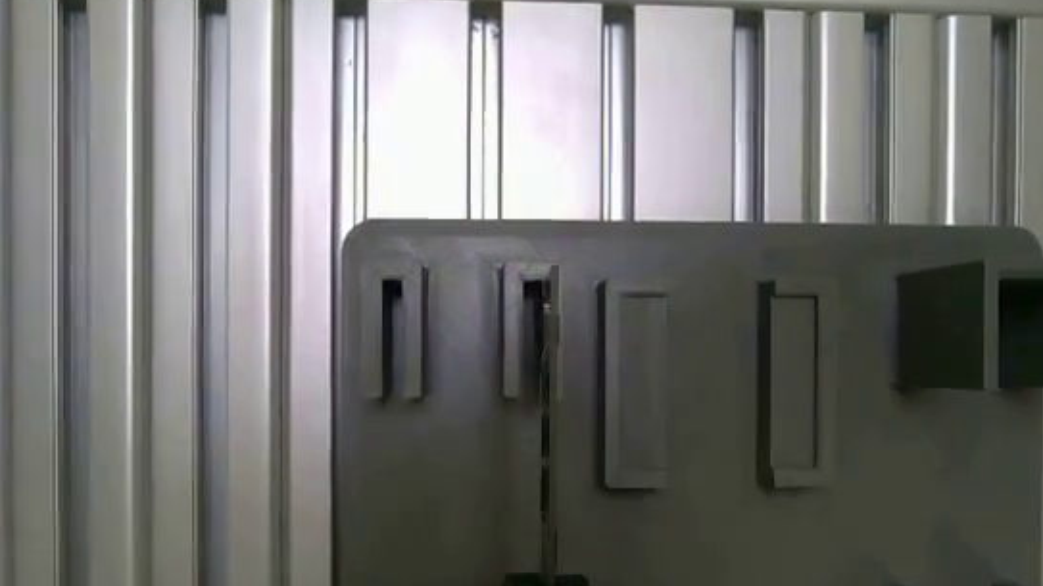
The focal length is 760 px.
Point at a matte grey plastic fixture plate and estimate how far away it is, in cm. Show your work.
Pixel: (751, 483)
Endpoints: (336, 452), (1039, 463)
Size in pixels = sqrt((1039 - 336)**2 + (463 - 452)**2) = 703 px
True size ~ 20.8 cm
Distance = focal length * true size / size in pixels = 760 * 20.8 / 703 = 22.5 cm
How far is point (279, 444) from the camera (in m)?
0.221
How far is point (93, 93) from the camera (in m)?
0.217
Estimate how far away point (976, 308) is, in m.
0.186
